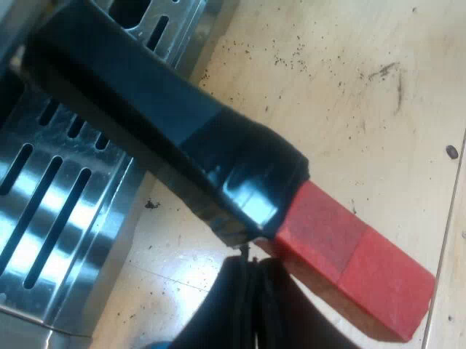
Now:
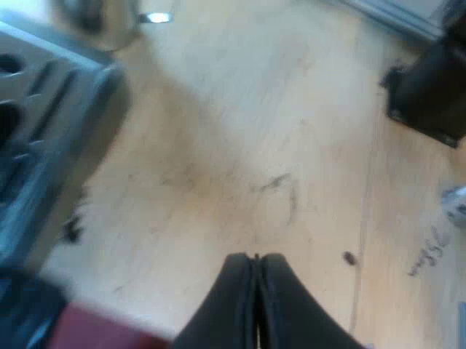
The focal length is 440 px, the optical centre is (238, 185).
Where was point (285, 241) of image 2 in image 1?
[391, 129]
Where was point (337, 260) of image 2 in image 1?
[441, 153]
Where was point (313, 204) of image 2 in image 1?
[420, 96]
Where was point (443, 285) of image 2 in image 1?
out of view
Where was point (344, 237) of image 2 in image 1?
[448, 131]
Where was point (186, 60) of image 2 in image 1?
out of view
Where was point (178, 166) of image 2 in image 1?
[289, 46]
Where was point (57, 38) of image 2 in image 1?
out of view
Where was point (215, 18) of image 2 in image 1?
out of view
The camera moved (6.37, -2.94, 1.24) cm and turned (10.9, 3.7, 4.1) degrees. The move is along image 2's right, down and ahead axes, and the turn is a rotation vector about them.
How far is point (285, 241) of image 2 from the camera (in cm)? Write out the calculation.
Same point in image 1: (391, 129)
Lens distortion: small
Without the rotation = (391, 129) rotated by (-10.9, -3.7, -4.1) degrees = (357, 204)
Parallax in x = 357 − 285 = 72 px
Pixels from centre = 357 − 238 = 119 px
Depth = (focal length × move right − pixels from centre × move ahead) / parallax = (440 × 6.37 − 119 × 1.24) / 72 = (2802.8 − 147.56) / 72 = 2655.24 / 72 = 36.9 cm
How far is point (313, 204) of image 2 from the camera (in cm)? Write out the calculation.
Same point in image 1: (420, 96)
Lens distortion: small
Without the rotation = (420, 96) rotated by (-10.9, -3.7, -4.1) degrees = (380, 171)
Parallax in x = 380 − 313 = 67 px
Pixels from centre = 380 − 238 = 142 px
Depth = (focal length × move right − pixels from centre × move ahead) / parallax = (440 × 6.37 − 142 × 1.24) / 67 = (2802.8 − 176.08) / 67 = 2626.72 / 67 = 39.2 cm
